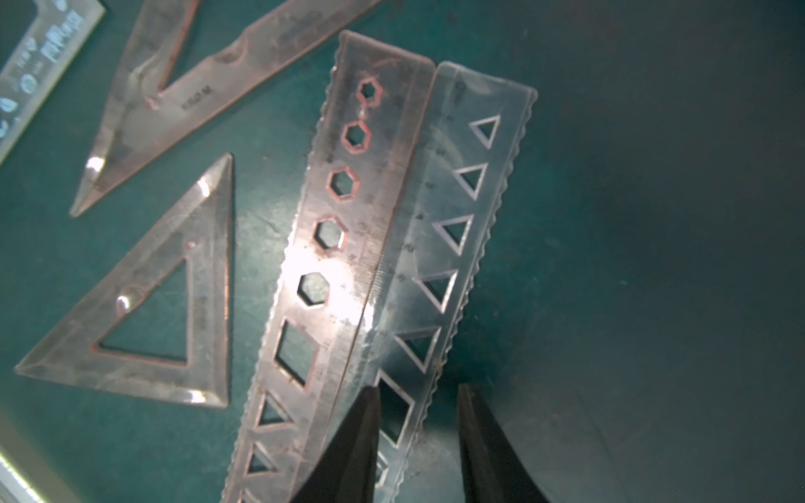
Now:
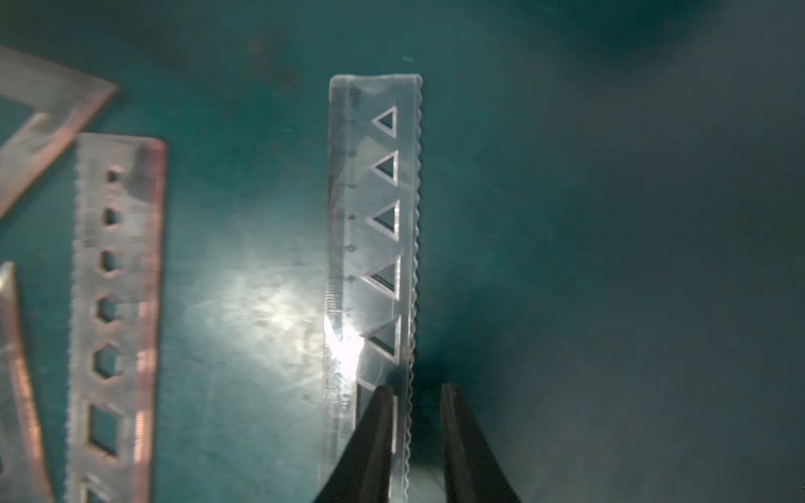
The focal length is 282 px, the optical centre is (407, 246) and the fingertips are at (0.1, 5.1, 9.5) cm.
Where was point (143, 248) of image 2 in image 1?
[384, 182]
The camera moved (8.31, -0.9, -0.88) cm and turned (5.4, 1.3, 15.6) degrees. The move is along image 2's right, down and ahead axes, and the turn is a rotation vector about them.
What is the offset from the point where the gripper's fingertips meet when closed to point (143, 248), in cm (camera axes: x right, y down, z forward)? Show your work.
In image 1: (384, 182)
Lens distortion: small
With the camera's turn undone = (384, 182) rotated by (-5.4, -1.3, -15.6) degrees = (365, 218)
Parallax in x = 365 − 143 = 222 px
Pixels from centre = 365 − 407 = -42 px
Depth = (focal length × move right − pixels from centre × move ahead) / parallax = (282 × 8.31 − (-42) × (-0.88)) / 222 = (2343.42 − 36.96) / 222 = 2306.46 / 222 = 10.4 cm
Right of the camera = (x − centre x) × depth / focal length = (143 − 407) × 10.4 / 282 = -9.7 cm
Down from the camera = (y − centre y) × depth / focal length = (248 − 246) × 10.4 / 282 = 0.1 cm
Offset = (right, down, depth) − fingertips = (-9.7, 0.1, 10.4) − (0.1, 5.1, 9.5) = (-9.8, -5.0, 0.9) cm
Is that point where the fingertips would close? no
